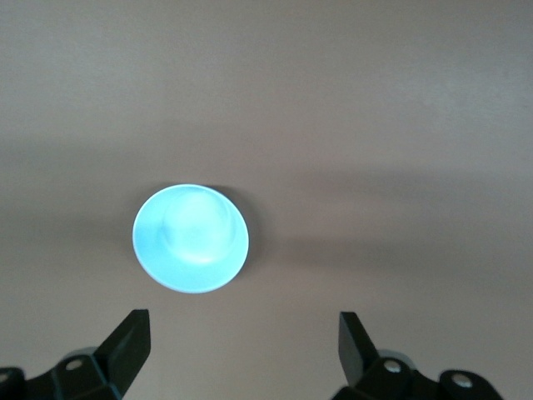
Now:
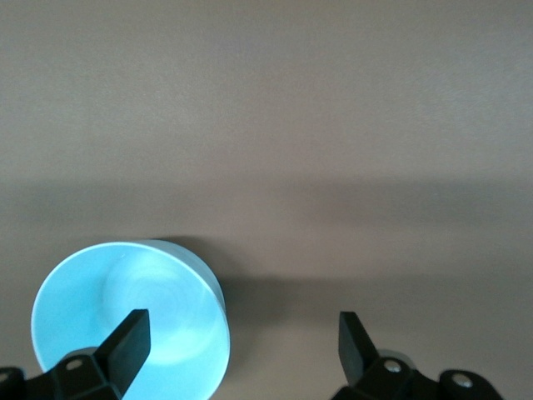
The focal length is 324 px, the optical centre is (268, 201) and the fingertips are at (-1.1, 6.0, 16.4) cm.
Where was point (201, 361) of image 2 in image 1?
[226, 261]
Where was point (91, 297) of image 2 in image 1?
[158, 219]
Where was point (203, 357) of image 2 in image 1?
[225, 260]
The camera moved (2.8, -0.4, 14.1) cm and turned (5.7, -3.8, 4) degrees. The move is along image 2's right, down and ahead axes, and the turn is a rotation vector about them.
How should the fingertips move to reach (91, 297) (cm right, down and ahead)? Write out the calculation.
Match in image 1: (158, 219)
Lens distortion: small
Without the rotation = (158, 219) rotated by (-5.7, 3.8, -4) degrees = (183, 258)
Parallax in x = 183 - 91 = 92 px
Pixels from centre = 183 - 268 = -85 px
Depth = (focal length · move right - pixels from centre · move ahead) / parallax = (324 · 2.8 - (-85) · 14.1) / 92 = (907.2 - (-1198.5)) / 92 = 2105.7 / 92 = 22.9 cm
Right of the camera ≈ -12.7 cm
Down from the camera ≈ 6.9 cm
Offset = (right, down, depth) - fingertips = (-12.7, 6.9, 22.9) - (-1.1, 6.0, 16.4) = (-11.6, 0.9, 6.5) cm
Would the fingertips close on that exact spot? no
